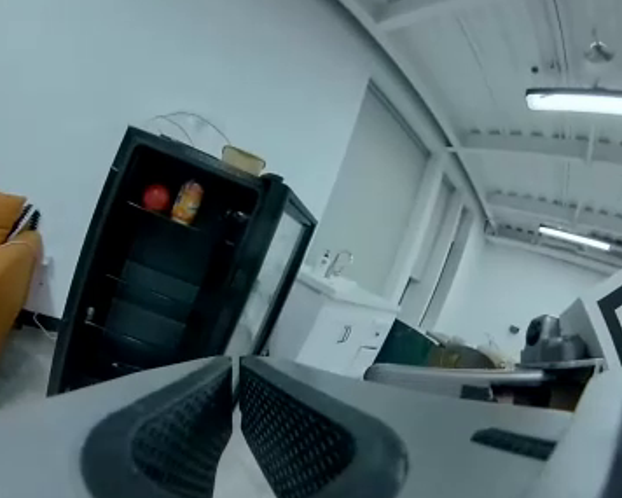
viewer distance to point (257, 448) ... 10 centimetres
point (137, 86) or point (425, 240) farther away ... Point (425, 240)
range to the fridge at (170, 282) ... 81 centimetres
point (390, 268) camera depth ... 320 centimetres
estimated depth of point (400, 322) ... 245 centimetres
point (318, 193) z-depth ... 186 centimetres
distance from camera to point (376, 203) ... 266 centimetres
